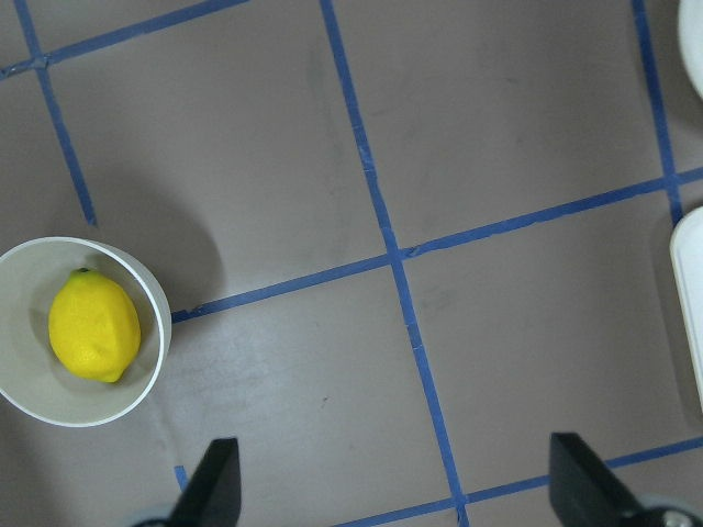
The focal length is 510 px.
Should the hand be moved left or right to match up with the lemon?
left

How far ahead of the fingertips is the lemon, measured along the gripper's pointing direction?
roughly 23.9 cm

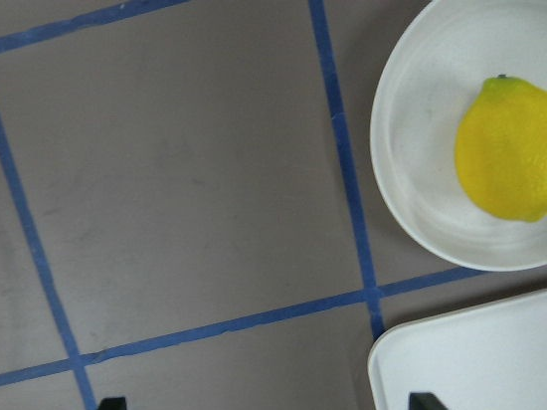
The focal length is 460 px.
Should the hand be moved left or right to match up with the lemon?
right

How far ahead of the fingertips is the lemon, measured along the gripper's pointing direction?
roughly 11.9 cm

